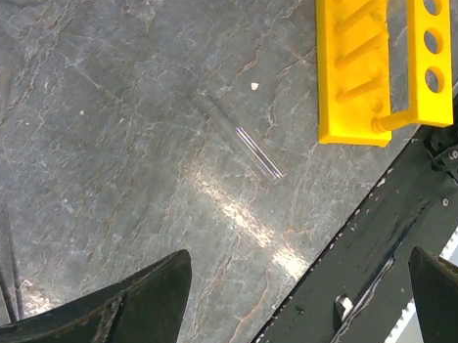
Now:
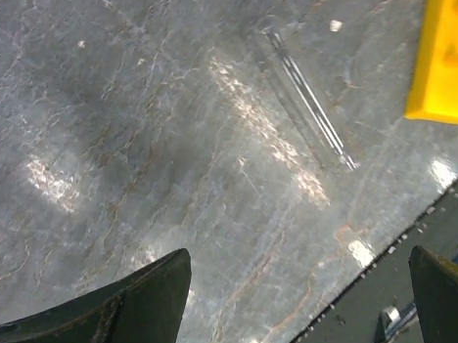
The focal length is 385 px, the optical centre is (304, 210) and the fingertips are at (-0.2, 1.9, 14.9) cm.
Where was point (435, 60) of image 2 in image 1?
[330, 99]
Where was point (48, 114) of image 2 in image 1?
[60, 159]
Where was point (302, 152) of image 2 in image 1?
[244, 173]
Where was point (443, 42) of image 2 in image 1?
[334, 87]
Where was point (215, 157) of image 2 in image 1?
[179, 181]
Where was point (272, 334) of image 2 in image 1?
[243, 324]
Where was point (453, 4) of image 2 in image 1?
[334, 63]
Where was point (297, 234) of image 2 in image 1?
[250, 236]
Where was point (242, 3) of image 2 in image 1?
[187, 78]
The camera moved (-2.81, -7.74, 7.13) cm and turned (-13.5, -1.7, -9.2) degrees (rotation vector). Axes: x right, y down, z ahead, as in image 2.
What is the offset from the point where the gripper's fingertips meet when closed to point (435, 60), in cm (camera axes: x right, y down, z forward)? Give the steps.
Match in image 1: (330, 99)
Lens distortion: small
Corrected for the turn = (330, 99) rotated by (13.5, 1.7, 9.2) degrees = (372, -1)
Shift in x = 372 - 435 = -63 px
Pixels from centre = 372 - 304 = 68 px
Depth = (focal length * move right - pixels from centre * move ahead) / shift = (385 * (-2.81) - 68 * 7.13) / (-63) = (-1081.85 - 484.84) / (-63) = -1566.69 / (-63) = 24.9 cm
Right of the camera: about 8.6 cm
Down from the camera: about -9.8 cm
Offset = (right, down, depth) - fingertips = (8.6, -9.8, 24.9) - (-0.2, 1.9, 14.9) = (8.8, -11.7, 10.0) cm
Would closing now pinch that exact spot? no
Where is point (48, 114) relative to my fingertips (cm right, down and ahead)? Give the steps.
Match in image 1: (60, 159)
Lens distortion: small
Corrected for the turn = (60, 159) rotated by (13.5, 1.7, 9.2) degrees = (78, 23)
Shift in y = 23 - 114 = -91 px
Pixels from centre = 23 - 210 = -187 px
Depth = (focal length * move down - pixels from centre * move ahead) / shift = (385 * (-7.74) - (-187) * 7.13) / (-91) = (-2979.9 - (-1333.31)) / (-91) = -1646.59 / (-91) = 18.1 cm
Right of the camera: about -12.2 cm
Down from the camera: about -4.6 cm
Offset = (right, down, depth) - fingertips = (-12.2, -4.6, 18.1) - (-0.2, 1.9, 14.9) = (-12.0, -6.5, 3.2) cm
Would closing now pinch that exact spot? no
